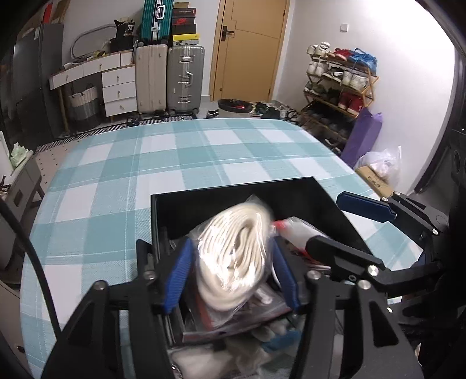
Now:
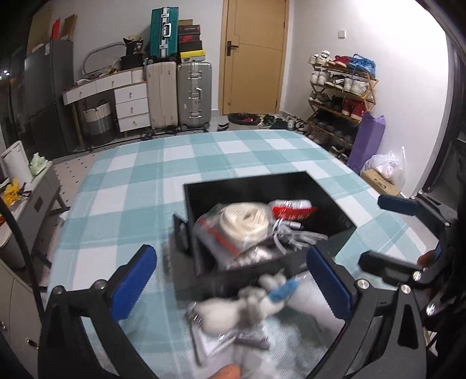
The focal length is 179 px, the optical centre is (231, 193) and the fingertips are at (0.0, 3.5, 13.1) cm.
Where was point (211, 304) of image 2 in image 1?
[192, 357]
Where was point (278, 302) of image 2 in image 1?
[275, 352]
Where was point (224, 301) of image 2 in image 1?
[207, 351]
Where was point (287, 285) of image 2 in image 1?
[286, 337]
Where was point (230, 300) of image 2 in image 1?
[215, 350]
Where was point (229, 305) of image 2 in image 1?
[213, 356]
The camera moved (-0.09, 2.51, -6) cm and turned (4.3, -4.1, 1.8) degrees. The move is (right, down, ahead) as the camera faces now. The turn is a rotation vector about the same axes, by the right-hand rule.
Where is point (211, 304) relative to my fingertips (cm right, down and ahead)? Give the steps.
Same point in image 1: (192, 357)
Lens distortion: too large to triangulate
Depth ≈ 14.0 cm
Right of the camera ≈ -1.8 cm
Down from the camera ≈ 10.1 cm
Offset = (right, down, depth) - fingertips = (-1.8, 10.1, 14.0) - (0.0, 3.5, 13.1) = (-1.8, 6.6, 0.9) cm
Would the fingertips close on that exact spot? no
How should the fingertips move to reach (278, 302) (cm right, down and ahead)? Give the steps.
Same point in image 1: (275, 352)
Lens distortion: too large to triangulate
Depth ≈ 14.5 cm
Right of the camera ≈ 4.5 cm
Down from the camera ≈ 10.4 cm
Offset = (right, down, depth) - fingertips = (4.5, 10.4, 14.5) - (0.0, 3.5, 13.1) = (4.5, 6.9, 1.4) cm
Would the fingertips close on that exact spot? no
